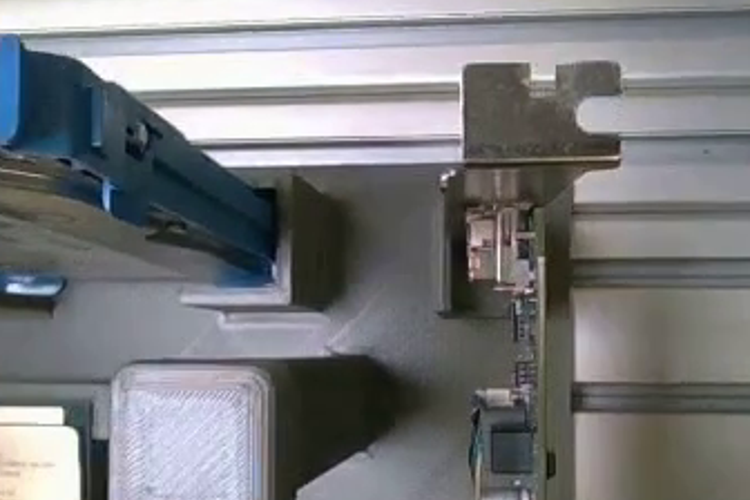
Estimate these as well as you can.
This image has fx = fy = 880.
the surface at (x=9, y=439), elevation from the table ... 2 cm
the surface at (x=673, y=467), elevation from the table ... 0 cm
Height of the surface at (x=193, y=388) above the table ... 15 cm
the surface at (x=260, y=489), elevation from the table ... 15 cm
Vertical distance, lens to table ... 28 cm
